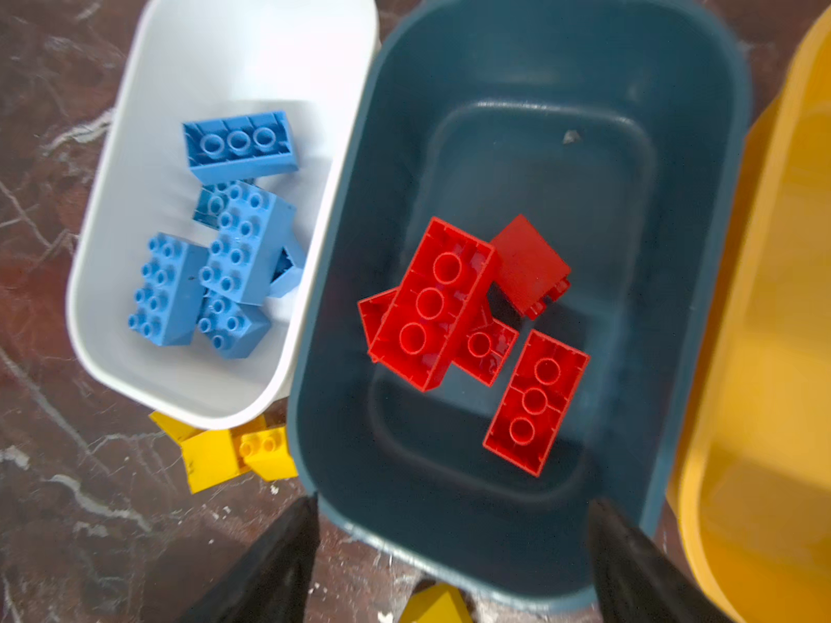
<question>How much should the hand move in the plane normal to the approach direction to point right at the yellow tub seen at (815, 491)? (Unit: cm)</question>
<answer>right by 17.6 centimetres, down by 5.9 centimetres</answer>
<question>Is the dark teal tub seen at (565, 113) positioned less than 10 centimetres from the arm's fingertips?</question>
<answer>no</answer>
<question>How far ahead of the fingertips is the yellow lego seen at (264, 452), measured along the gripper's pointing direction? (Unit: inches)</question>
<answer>approximately 3.6 inches</answer>
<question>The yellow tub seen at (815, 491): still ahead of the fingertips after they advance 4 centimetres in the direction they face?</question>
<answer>yes</answer>
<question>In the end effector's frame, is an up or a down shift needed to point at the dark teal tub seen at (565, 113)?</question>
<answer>up</answer>
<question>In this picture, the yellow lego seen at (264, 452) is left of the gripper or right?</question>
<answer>left</answer>
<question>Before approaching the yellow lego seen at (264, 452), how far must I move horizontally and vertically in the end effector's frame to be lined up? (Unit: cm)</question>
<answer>left by 11.3 centimetres, down by 7.8 centimetres</answer>
